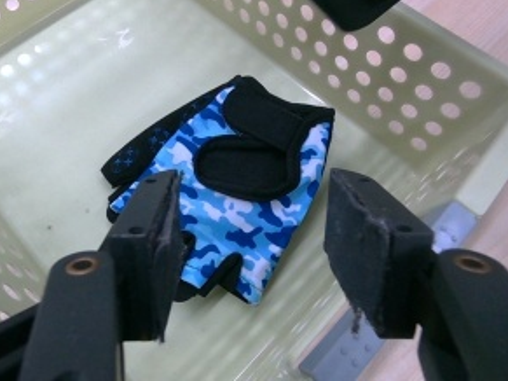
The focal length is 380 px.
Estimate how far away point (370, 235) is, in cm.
7.7
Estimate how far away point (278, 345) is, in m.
0.18
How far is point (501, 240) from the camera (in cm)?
20.8
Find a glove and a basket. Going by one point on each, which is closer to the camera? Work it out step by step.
Glove: at (245, 140), depth ≈ 20.8 cm
Basket: at (25, 58), depth ≈ 26.1 cm
Depths: 20.8 < 26.1
Answer: glove
